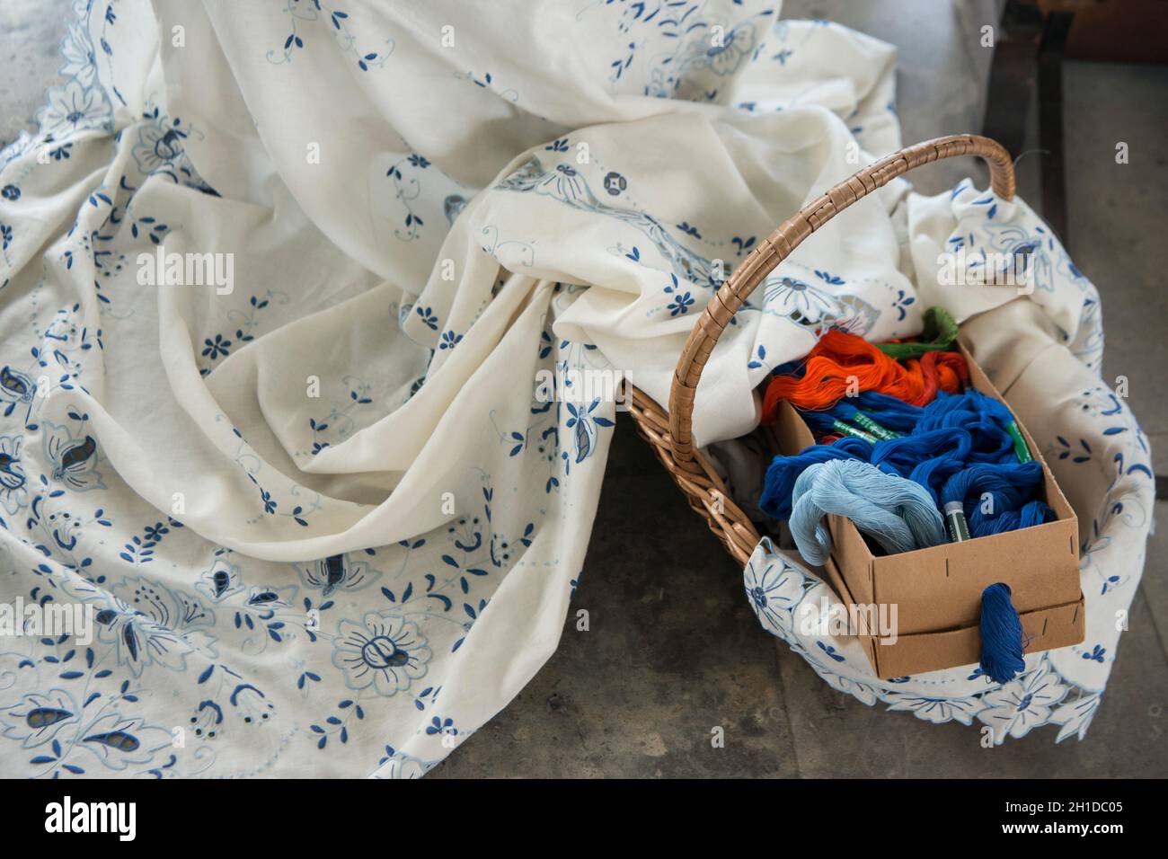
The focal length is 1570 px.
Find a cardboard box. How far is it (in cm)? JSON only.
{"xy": [957, 575], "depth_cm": 108.3}
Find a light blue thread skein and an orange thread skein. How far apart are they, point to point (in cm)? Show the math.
Light blue thread skein: pixel (863, 506), depth ≈ 109.1 cm
Orange thread skein: pixel (865, 373), depth ≈ 124.9 cm
Offset across the image ≈ 10.3 cm
Depth offset = 124.9 − 109.1 = 15.8 cm
Straight-line distance = √(offset across the image² + depth offset²) = √(10.3² + 15.8²) = 18.9 cm
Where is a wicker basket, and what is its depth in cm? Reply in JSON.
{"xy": [732, 299], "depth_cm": 111.4}
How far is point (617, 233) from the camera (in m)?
1.28
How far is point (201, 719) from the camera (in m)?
1.23
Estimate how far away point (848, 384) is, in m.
1.24
